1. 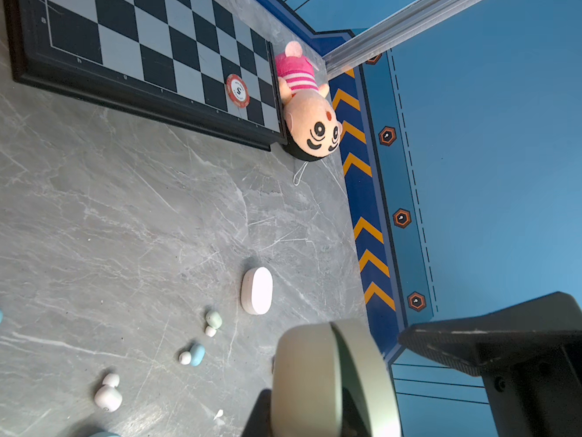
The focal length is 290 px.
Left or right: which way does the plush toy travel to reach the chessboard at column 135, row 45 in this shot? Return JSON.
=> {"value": "left"}
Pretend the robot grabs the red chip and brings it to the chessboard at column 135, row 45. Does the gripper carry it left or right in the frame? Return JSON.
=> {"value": "left"}
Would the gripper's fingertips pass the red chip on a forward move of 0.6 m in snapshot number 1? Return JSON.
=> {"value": true}
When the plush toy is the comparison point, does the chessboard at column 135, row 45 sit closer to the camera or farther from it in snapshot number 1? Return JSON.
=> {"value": "closer"}
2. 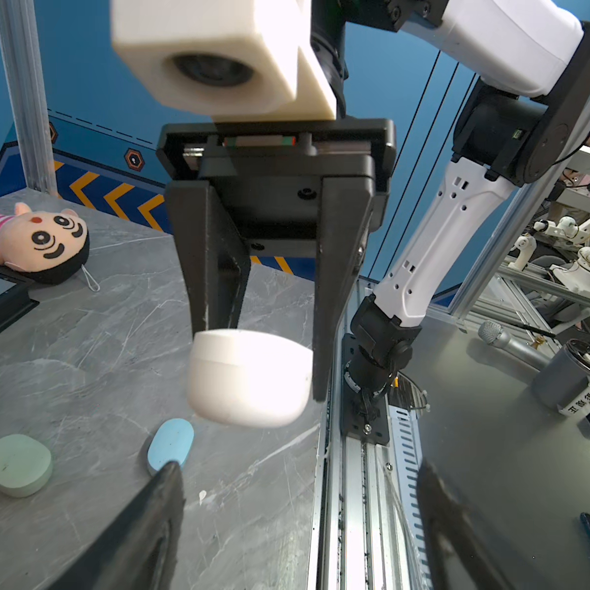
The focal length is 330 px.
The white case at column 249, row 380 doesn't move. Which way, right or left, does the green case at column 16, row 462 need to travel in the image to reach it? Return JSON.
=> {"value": "right"}
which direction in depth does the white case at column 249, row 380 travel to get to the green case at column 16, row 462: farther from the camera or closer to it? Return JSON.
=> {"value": "farther"}
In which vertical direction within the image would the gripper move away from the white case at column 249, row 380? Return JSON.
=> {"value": "down"}
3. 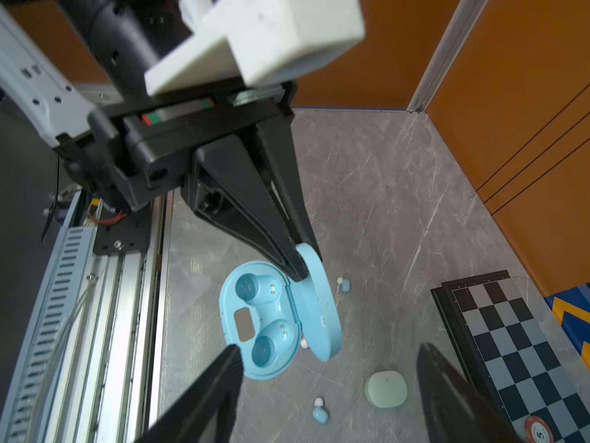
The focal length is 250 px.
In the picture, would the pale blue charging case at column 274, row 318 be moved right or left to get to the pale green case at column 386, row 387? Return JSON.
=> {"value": "right"}
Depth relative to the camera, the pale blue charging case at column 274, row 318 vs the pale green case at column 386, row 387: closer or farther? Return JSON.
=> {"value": "closer"}
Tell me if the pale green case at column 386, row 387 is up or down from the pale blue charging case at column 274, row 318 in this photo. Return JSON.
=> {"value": "down"}
